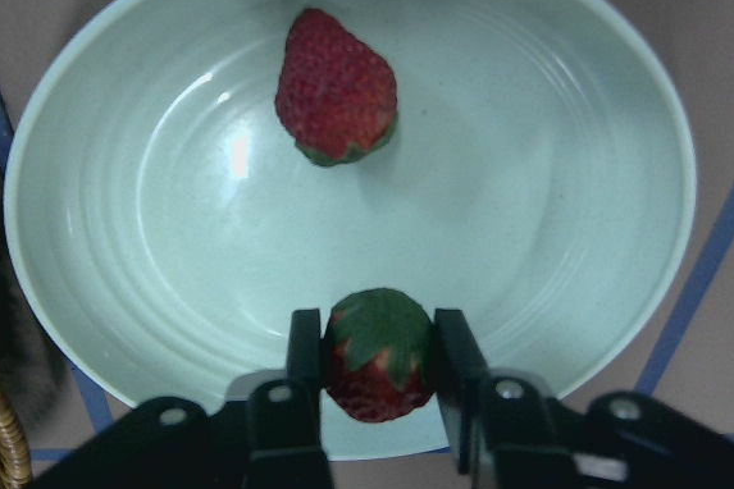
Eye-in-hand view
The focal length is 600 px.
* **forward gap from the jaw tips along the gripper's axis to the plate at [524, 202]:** 38 millimeters.
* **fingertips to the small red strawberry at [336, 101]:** 64 millimeters.
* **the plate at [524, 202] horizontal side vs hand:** Right.
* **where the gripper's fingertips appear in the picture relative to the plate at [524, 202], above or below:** Below.
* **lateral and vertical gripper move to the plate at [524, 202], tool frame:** Right 47 millimeters, then up 29 millimeters.
